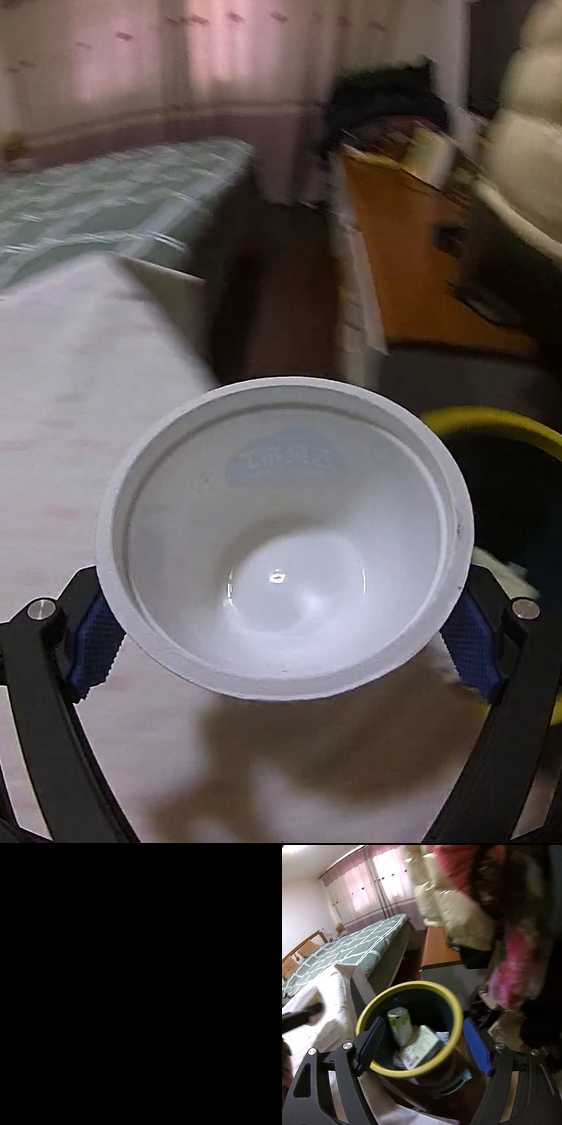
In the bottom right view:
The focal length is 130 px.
the green can at x=401, y=1026 measured width (metres): 0.059
